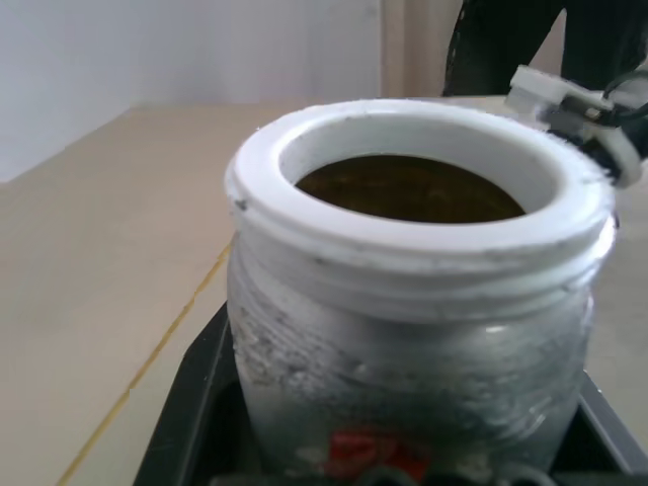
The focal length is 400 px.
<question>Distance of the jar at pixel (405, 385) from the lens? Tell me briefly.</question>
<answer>The camera is 5.5 centimetres from the jar at pixel (405, 385).</answer>
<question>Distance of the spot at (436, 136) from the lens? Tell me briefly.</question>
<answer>The camera is 6.4 centimetres from the spot at (436, 136).</answer>
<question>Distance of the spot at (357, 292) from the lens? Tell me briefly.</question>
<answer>The camera is 5.1 centimetres from the spot at (357, 292).</answer>
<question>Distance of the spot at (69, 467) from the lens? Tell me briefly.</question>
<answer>The camera is 21.7 centimetres from the spot at (69, 467).</answer>
